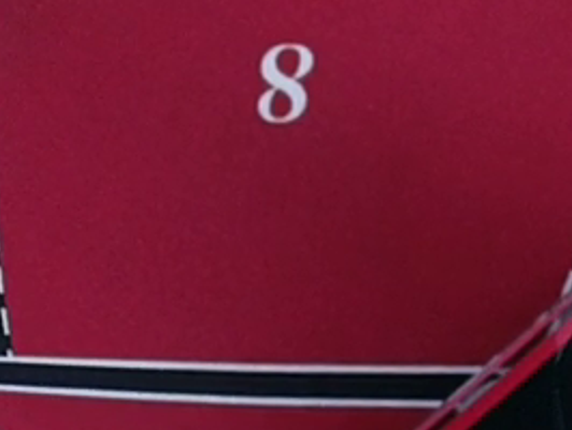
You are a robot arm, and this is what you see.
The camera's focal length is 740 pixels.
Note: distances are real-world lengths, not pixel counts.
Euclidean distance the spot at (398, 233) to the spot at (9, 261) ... 71 millimetres
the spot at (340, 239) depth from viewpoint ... 115 millimetres
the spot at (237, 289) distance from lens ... 118 millimetres
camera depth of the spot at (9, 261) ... 132 millimetres
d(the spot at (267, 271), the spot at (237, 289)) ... 6 millimetres
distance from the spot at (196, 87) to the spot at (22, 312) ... 51 millimetres
